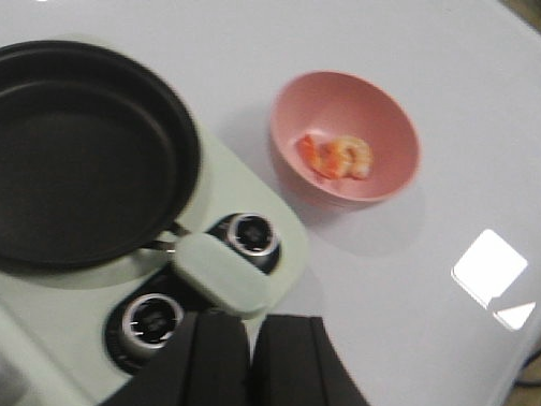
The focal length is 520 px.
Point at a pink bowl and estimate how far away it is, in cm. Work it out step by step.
Pixel: (323, 104)
Opposite edges: (272, 119), (419, 155)
Apparent span = √((419 - 272)² + (155 - 119)²) = 151 px
Physical span ≈ 12.8 cm
Depth = focal length × physical span / apparent span = 520 × 12.8 / 151 = 44.1 cm
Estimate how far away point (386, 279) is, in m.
0.45
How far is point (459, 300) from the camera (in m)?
0.46
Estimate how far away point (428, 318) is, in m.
0.44
